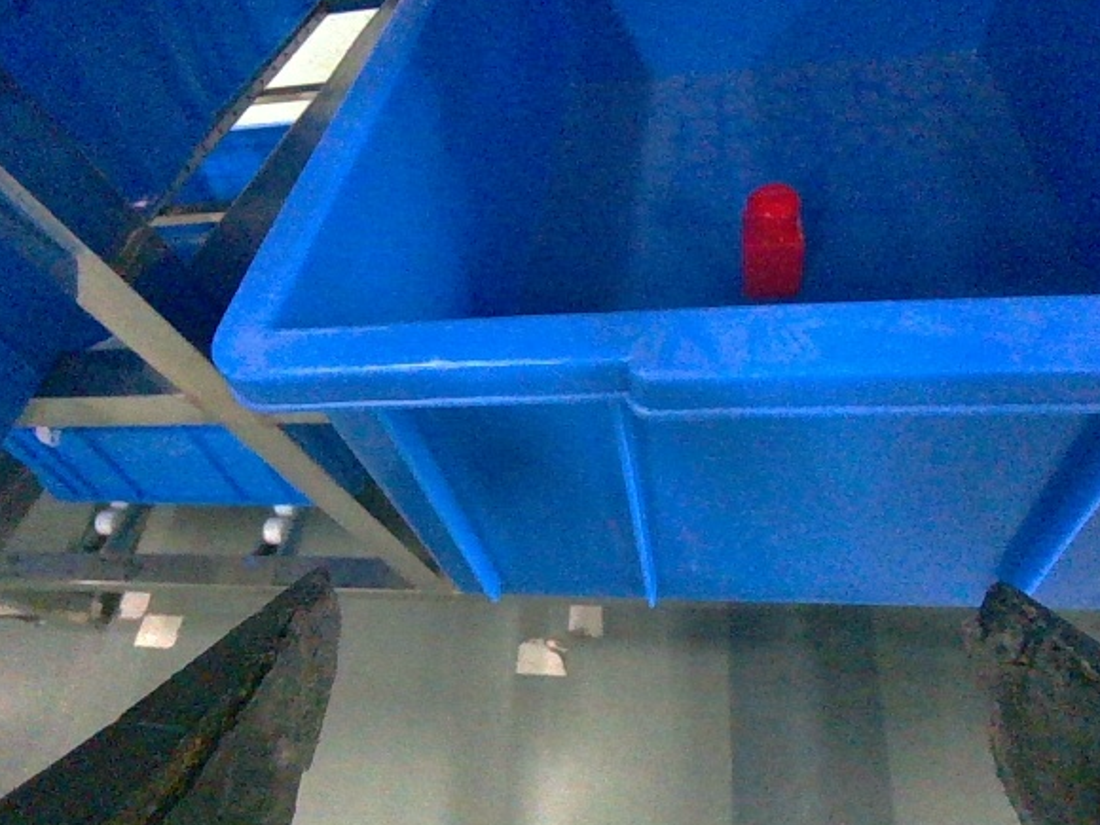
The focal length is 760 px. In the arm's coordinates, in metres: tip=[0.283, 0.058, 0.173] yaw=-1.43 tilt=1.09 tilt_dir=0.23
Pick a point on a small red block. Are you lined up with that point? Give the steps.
Small red block: at (772, 232)
Going straight down, the gripper lands at: (717, 795)
Error right in the picture ≈ 0.047 m
Error up in the picture ≈ 0.251 m
Picture right, in the arm's axes = (cos(yaw), sin(yaw)) = (cos(-1.43), sin(-1.43)) = (0.140, -0.990)
Picture up, in the arm's axes = (-sin(yaw), cos(yaw)) = (0.990, 0.140)
Move = error right × picture right + error up × picture up = 0.047 × (0.140, -0.990) + 0.251 × (0.990, 0.140) = (0.255, -0.011) m
Target = tip + move = (0.283, 0.058) + (0.255, -0.011) = (0.538, 0.047) m
Length of the move = √(0.255² + (-0.011)²) = 0.255 m
Lined up (within 0.02 m)? 0.255 ≥ 0.02, so no
